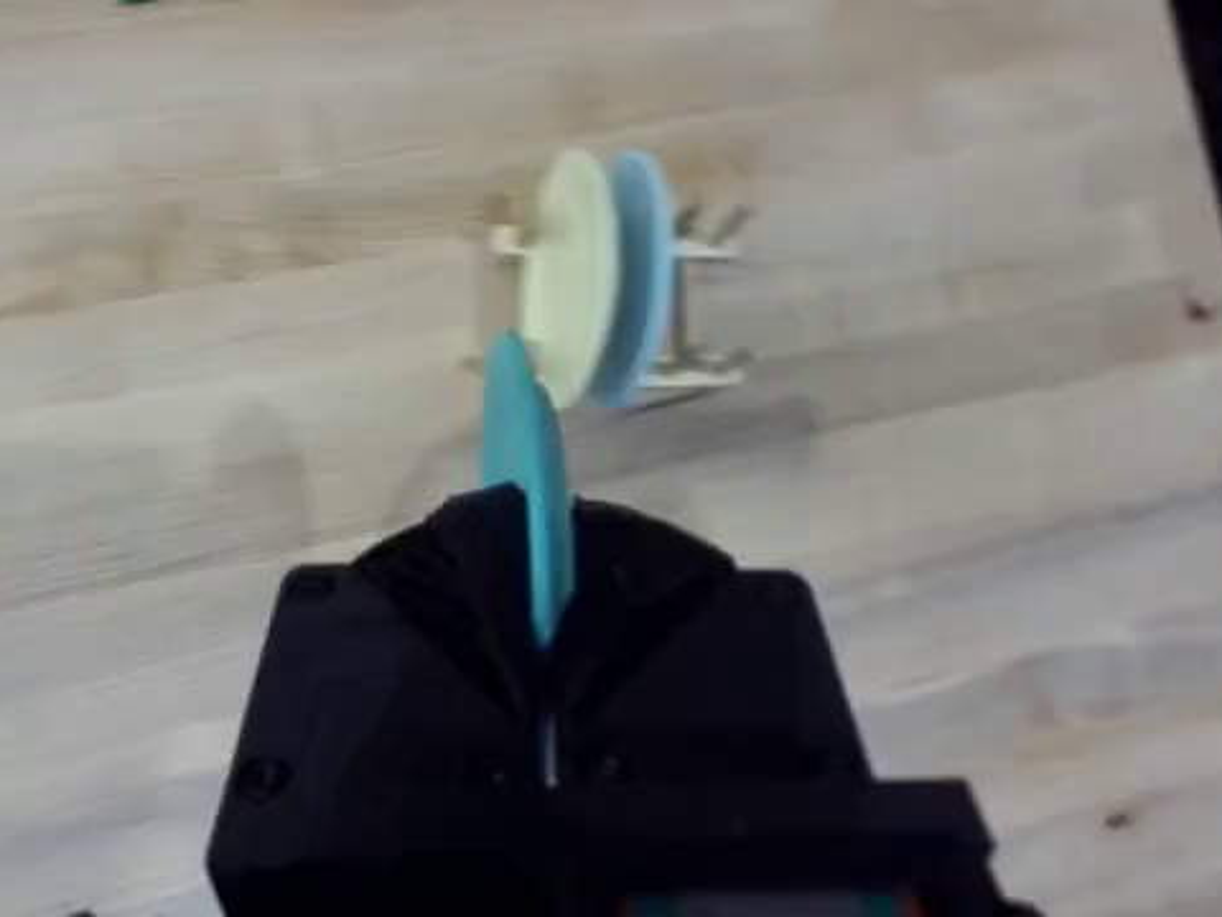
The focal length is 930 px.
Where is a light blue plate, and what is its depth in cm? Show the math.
Pixel: (640, 189)
Edges: (628, 402), (648, 154)
Apparent size = √((648 - 628)² + (402 - 154)²) = 249 px
Actual size ≈ 10.5 cm
Distance from the camera = focal length · actual size / apparent size = 930 · 10.5 / 249 = 39.2 cm
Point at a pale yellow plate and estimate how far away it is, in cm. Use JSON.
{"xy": [571, 263], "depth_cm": 40.7}
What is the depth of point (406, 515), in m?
0.465
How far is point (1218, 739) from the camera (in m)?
0.509
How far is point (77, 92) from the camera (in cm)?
46.4
